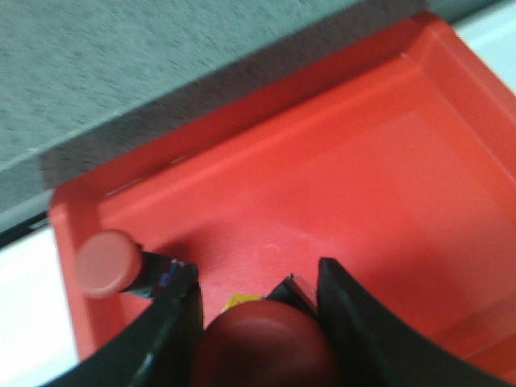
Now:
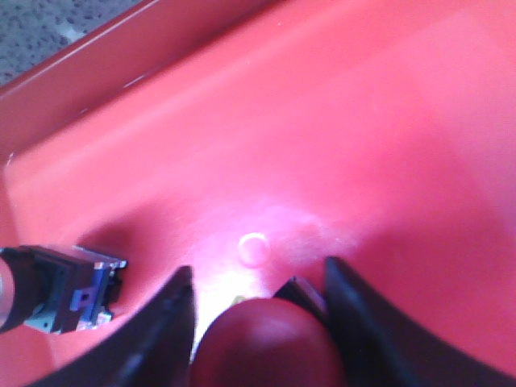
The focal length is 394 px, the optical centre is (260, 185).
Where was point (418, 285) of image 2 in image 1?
[370, 272]
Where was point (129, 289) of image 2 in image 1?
hidden
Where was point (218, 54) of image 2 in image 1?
[247, 137]
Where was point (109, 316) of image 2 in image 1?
hidden
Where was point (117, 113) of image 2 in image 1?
[181, 171]
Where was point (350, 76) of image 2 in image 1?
[328, 152]
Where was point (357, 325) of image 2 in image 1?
on the gripper
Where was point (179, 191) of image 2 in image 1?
[221, 219]
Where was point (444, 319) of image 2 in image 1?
[385, 291]
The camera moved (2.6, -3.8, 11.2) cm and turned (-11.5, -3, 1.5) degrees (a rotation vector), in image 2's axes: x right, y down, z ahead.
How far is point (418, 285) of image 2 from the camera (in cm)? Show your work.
Same point in image 1: (370, 272)
Lens distortion: small
Without the rotation = (370, 272) rotated by (11.5, 3, -1.5) degrees = (391, 189)
Shift in y = 189 - 285 = -96 px
Pixels from centre = 189 - 185 = 4 px
Depth = (focal length * move down - pixels from centre * move ahead) / shift = (394 * (-3.8) - 4 * 11.2) / (-96) = (-1497.2 - 44.8) / (-96) = -1542 / (-96) = 16.1 cm
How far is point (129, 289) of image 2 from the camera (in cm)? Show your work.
Same point in image 1: hidden, so can't triangulate
Depth by eye ~ 19.2 cm
